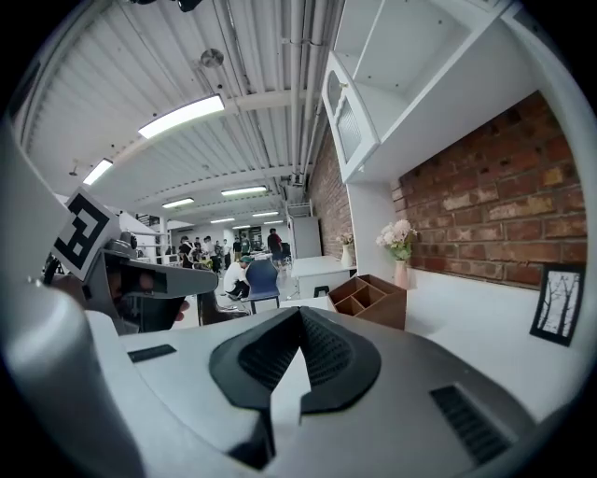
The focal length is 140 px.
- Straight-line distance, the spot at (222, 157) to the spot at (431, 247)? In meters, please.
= 3.4
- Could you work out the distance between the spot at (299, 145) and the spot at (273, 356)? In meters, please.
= 2.6
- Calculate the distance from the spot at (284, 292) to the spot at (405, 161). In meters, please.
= 3.0
